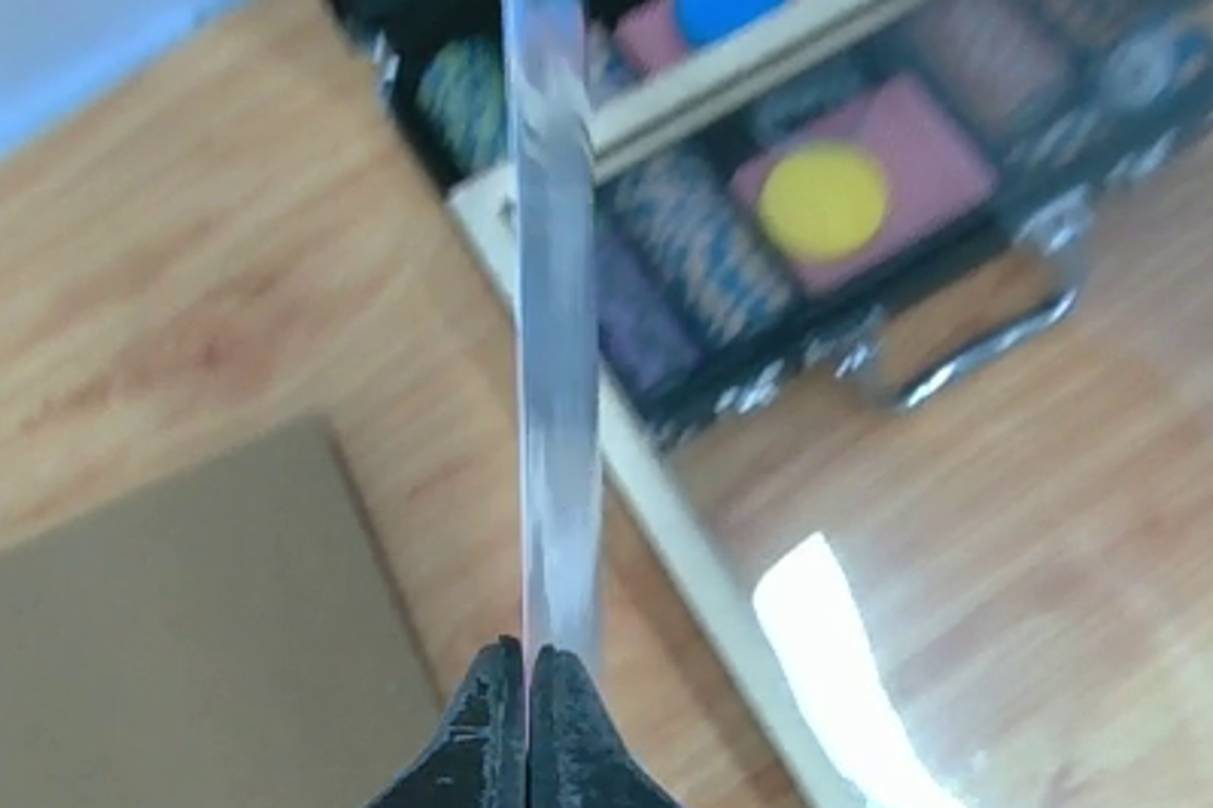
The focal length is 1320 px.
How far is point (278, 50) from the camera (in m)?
0.615
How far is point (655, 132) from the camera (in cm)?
51.4
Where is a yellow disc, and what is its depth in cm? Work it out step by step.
Position in the image: (825, 195)
Endpoints: (758, 203), (886, 203)
Size in the image = 886 - 758 = 128 px
Physical size ≈ 5.1 cm
Depth = focal length * physical size / size in the image = 1320 * 5.1 / 128 = 52.6 cm
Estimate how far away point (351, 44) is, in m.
0.611
